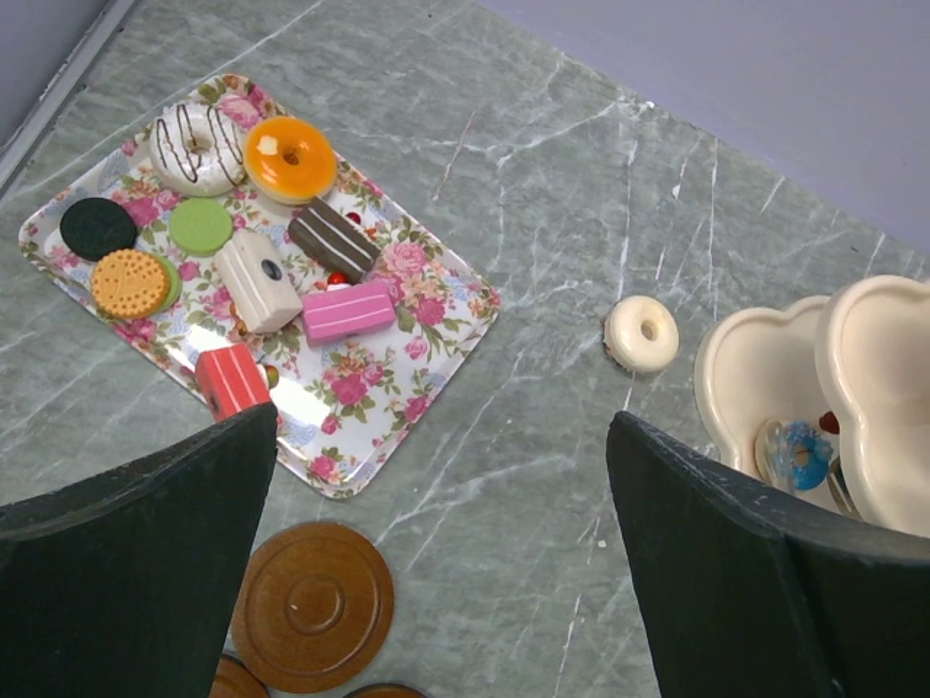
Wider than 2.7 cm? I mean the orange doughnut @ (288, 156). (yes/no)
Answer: Yes.
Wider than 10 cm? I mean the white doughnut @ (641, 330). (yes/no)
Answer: No.
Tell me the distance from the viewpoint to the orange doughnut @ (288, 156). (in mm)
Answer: About 433 mm.
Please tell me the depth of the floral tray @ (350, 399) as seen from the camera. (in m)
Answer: 0.43 m from the camera.
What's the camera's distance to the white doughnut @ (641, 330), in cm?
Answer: I'd say 49 cm.
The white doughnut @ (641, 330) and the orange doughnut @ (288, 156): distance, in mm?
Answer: Around 322 mm, point to point.
